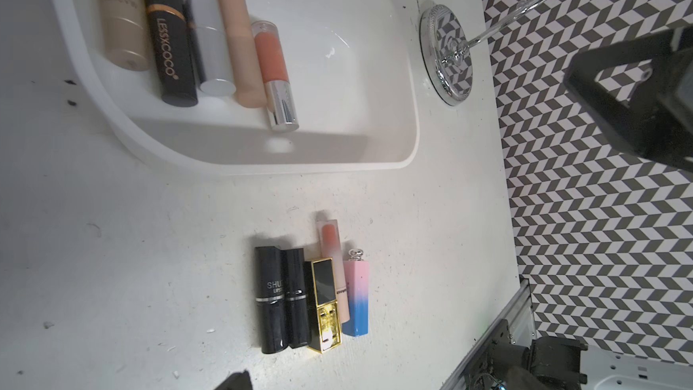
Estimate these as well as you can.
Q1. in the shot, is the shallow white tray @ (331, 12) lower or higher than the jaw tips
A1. higher

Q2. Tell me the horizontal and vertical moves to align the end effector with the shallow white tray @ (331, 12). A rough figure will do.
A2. 33 mm to the left and 145 mm up

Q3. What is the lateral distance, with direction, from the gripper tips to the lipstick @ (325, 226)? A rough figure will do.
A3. 40 mm to the left

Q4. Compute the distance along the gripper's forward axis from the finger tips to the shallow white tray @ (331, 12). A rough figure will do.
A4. 249 mm

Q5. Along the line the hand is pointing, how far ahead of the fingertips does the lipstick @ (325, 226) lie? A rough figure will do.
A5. 174 mm

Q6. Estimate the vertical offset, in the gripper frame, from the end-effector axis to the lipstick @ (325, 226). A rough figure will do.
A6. 31 mm down

